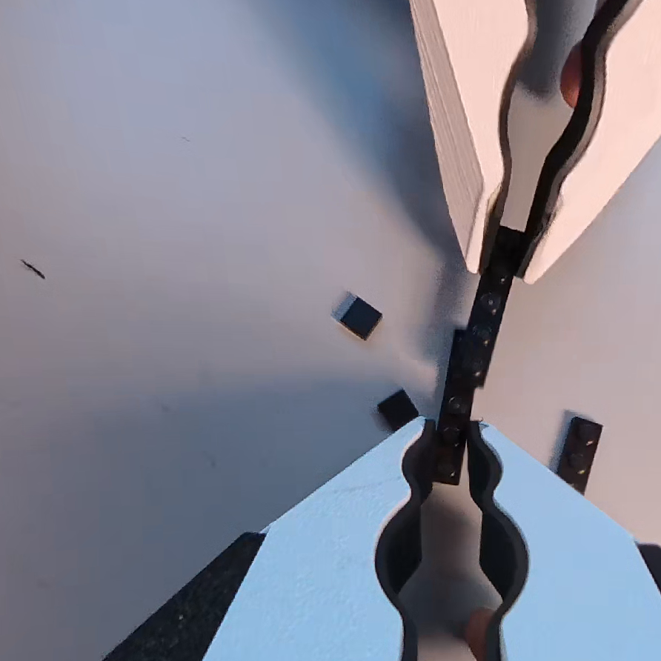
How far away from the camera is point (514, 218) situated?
0.165 m

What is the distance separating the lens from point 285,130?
18.1 cm

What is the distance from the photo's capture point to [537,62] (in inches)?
7.10

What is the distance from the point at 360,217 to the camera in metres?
0.171

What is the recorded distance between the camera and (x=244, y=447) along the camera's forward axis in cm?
15.6

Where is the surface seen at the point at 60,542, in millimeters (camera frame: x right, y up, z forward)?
(-64, -53, 153)

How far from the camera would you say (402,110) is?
0.589 feet

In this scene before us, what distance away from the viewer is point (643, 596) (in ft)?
0.231

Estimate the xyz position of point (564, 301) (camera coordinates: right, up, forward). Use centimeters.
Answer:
(6.4, 0.8, 15.9)

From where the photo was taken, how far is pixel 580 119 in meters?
0.127

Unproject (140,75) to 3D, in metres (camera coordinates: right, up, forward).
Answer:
(-0.044, 0.061, 0.188)

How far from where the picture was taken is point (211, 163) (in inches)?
7.07
